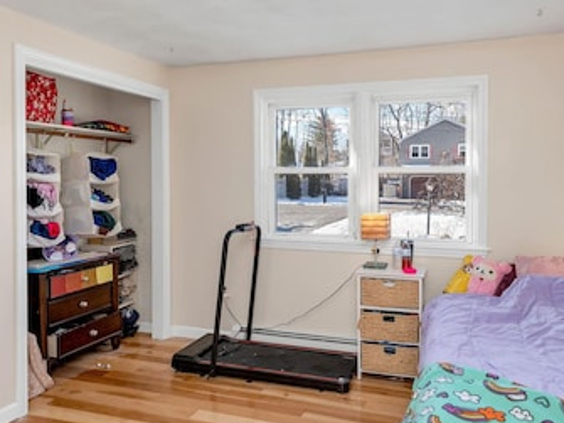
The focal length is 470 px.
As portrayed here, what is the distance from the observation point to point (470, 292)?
299cm

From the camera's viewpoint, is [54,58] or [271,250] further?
[271,250]

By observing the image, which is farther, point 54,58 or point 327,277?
point 327,277

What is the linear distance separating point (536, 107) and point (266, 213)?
2.20m

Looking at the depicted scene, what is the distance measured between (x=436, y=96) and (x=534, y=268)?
1422 mm

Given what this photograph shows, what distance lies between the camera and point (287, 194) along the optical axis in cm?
400

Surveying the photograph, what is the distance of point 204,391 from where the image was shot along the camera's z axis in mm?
3163

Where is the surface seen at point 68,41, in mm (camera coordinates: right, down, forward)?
(-1383, -1117, 3180)

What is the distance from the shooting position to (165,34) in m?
3.22

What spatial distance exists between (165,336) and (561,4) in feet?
12.6

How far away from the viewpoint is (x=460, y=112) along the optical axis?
11.2 feet

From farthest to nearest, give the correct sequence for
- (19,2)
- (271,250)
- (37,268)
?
(271,250), (37,268), (19,2)

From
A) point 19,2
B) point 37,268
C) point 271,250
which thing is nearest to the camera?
point 19,2

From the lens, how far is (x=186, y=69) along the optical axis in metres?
4.09

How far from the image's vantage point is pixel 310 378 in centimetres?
313

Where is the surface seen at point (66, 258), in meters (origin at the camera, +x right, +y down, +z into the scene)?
(-1.54, 0.34, 3.57)

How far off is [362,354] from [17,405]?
7.00 feet

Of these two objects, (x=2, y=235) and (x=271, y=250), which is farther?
(x=271, y=250)

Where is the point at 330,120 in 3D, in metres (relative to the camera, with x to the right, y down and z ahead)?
(0.41, -0.74, 3.79)

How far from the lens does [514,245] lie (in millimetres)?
3200

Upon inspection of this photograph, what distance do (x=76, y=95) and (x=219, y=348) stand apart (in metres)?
2.42

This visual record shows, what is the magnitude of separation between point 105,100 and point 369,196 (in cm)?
256

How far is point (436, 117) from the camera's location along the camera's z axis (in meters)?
3.48
